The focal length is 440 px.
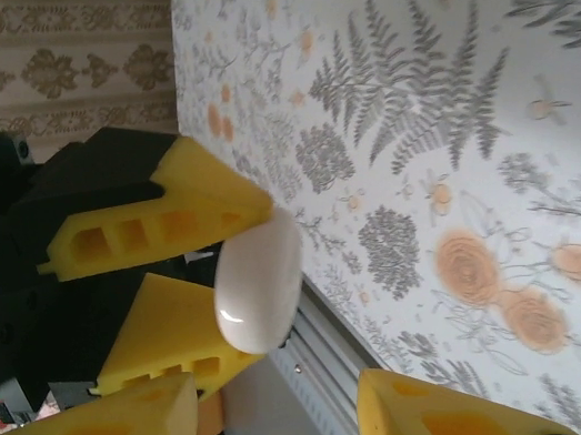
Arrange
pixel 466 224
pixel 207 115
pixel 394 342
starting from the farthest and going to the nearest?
pixel 207 115 > pixel 394 342 > pixel 466 224

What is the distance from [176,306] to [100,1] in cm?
57.0

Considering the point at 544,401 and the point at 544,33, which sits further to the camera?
the point at 544,401

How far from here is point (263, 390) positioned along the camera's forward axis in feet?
1.879

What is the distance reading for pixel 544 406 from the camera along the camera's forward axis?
212 mm

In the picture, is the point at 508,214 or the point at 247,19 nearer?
the point at 508,214

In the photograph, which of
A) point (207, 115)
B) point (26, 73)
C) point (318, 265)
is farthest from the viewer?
point (26, 73)

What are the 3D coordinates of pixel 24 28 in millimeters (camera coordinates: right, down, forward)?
(-348, -248, 552)

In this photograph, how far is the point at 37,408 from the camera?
0.455 feet

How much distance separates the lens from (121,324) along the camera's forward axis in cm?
16.0

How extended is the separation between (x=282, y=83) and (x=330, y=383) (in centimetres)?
27.3

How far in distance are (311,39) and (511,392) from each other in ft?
0.834

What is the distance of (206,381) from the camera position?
0.153 metres

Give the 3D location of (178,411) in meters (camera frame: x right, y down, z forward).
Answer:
(-0.020, 0.035, 0.076)

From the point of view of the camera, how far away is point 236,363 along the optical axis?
0.155 m

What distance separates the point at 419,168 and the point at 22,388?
0.214 metres

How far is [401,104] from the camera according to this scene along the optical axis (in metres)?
0.250

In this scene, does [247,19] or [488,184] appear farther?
[247,19]

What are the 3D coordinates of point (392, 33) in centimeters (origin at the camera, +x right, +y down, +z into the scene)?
(5.7, -10.2, 24.5)

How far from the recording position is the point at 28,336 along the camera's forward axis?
0.137m

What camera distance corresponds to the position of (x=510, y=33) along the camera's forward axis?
188mm

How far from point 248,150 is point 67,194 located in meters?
0.345

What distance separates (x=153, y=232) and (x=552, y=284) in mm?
174
